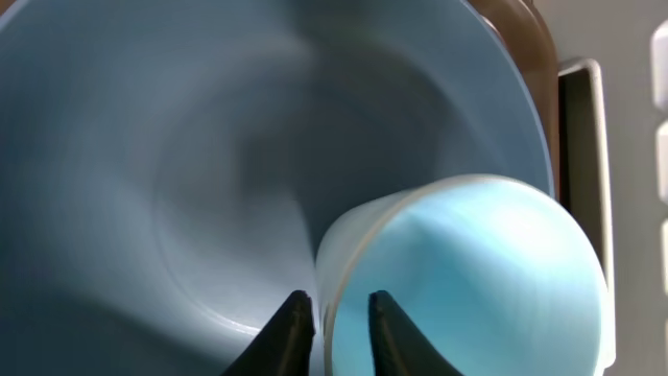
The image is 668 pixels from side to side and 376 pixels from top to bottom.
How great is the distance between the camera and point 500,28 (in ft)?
0.602

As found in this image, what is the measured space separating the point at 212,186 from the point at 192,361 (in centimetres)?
7.5

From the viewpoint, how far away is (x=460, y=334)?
0.413 feet

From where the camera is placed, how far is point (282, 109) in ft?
0.523

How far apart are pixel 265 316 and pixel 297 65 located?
0.388 ft

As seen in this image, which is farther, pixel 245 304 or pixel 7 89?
pixel 245 304

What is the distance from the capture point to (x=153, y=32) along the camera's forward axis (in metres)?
0.127

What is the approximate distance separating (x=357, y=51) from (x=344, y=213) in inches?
3.06

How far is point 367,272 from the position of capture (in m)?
0.149

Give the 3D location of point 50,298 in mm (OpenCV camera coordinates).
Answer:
(-98, 38, 115)

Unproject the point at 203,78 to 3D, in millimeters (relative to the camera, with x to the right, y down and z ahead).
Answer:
(-58, -48, 147)

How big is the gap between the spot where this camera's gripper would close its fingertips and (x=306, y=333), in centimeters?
2.0

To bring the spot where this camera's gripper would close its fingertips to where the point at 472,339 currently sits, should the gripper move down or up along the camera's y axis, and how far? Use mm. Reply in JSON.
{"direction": "down", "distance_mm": 20}

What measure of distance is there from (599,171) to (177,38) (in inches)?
7.66

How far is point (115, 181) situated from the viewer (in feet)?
0.445

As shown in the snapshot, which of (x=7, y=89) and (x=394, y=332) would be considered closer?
(x=394, y=332)

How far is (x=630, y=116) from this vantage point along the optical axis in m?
0.145

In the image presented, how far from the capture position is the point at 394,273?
14.9cm

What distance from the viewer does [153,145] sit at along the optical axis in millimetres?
143

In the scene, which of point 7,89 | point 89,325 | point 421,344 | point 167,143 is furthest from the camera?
point 167,143

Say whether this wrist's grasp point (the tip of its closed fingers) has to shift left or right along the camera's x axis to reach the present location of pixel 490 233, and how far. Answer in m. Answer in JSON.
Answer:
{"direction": "right", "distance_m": 0.054}

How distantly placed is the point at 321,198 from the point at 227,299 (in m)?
0.062

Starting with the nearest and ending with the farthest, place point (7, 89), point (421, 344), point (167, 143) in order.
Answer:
1. point (421, 344)
2. point (7, 89)
3. point (167, 143)

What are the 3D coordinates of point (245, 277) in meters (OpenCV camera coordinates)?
(-0.041, 0.040, 0.154)

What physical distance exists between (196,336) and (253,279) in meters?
0.034

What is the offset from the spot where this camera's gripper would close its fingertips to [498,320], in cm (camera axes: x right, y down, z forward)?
(5.6, 1.1, 1.9)

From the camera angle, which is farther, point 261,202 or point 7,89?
point 261,202
